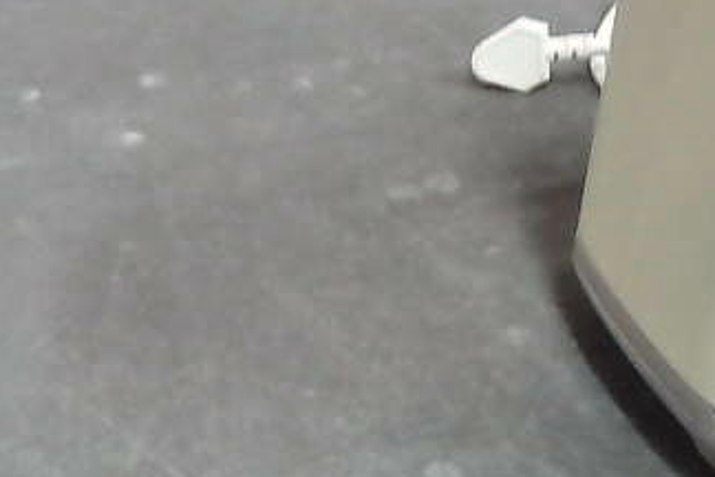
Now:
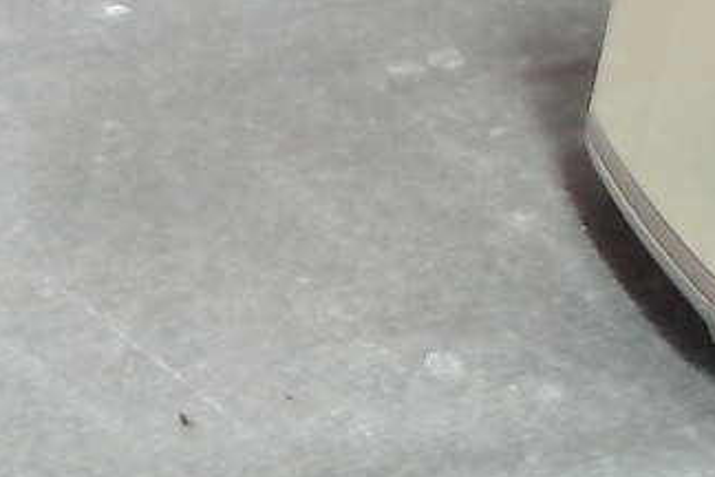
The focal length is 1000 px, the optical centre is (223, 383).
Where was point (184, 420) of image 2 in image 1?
out of view
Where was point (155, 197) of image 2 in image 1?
[169, 314]
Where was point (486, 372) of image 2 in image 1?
out of view
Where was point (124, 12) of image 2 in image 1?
[140, 139]
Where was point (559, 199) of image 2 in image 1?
[551, 316]
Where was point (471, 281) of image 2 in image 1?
[469, 394]
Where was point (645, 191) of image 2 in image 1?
[629, 311]
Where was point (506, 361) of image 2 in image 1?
[503, 471]
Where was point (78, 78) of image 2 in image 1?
[97, 201]
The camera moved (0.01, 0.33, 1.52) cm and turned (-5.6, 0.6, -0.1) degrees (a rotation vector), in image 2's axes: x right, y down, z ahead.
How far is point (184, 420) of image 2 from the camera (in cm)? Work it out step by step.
In image 1: out of view, so can't triangulate
Depth by eye ≈ 26.0 cm
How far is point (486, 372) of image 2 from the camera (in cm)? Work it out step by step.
In image 1: out of view, so can't triangulate
Depth by eye ≈ 26.8 cm
